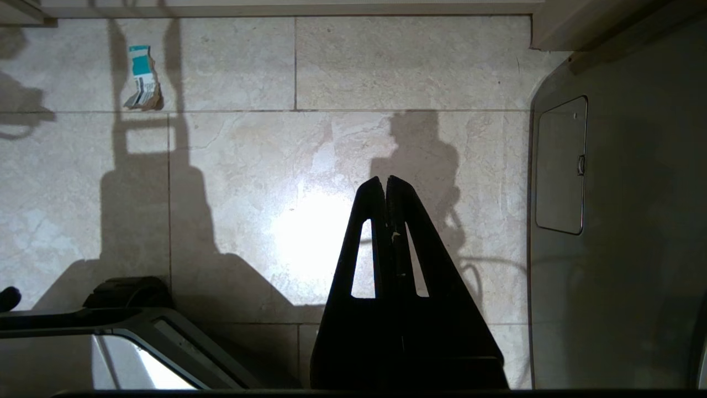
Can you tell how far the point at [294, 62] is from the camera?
It's 21.7 in away.
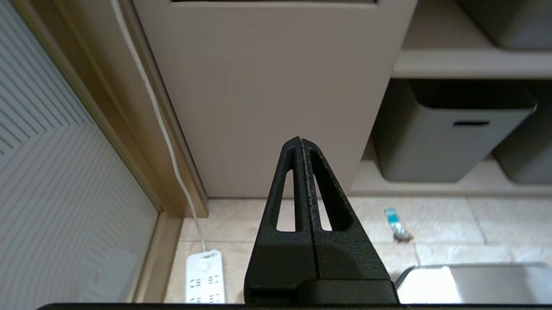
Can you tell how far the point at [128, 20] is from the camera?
It's 15.4 in away.
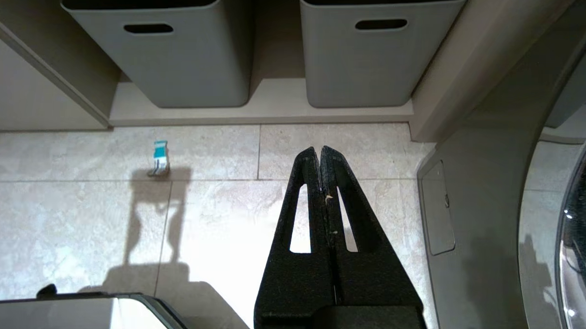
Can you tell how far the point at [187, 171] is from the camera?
It's 28.9 in away.
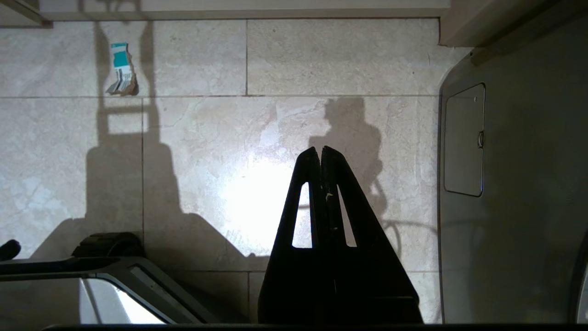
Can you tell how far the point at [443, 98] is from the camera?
It's 20.8 in away.
